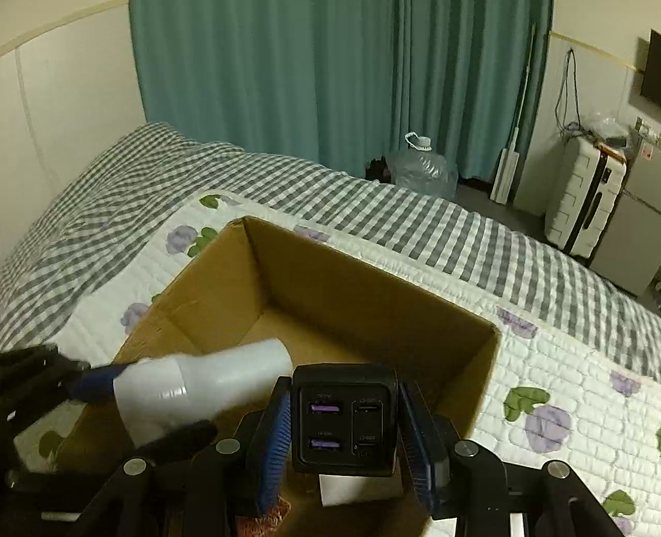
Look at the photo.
Operator: Check which of the grey checked cover near x=400, y=215 and the black USB charger block near x=345, y=417 is farther from the camera.
Robot: the grey checked cover
Operator: Check which of the point at x=220, y=186 and the white suitcase near x=586, y=205 is farther from the camera.
Robot: the white suitcase near x=586, y=205
Operator: Check which of the box near x=374, y=287 and the point at x=582, y=297 is farther from the camera.
Robot: the point at x=582, y=297
Operator: Check which of the point at x=393, y=182 and the point at x=102, y=294 is farther from the camera.
Robot: the point at x=393, y=182
Operator: Check which of the point at x=462, y=471 and the point at x=521, y=436 is farther from the camera.
Robot: the point at x=521, y=436
Operator: Would you say the point at x=353, y=302 sits under 0.15 m away from the camera? True or false?
Robot: false
Operator: Give me the direct distance from the white suitcase near x=586, y=205 to the point at x=521, y=436. In m, please.
Robot: approximately 1.451 m
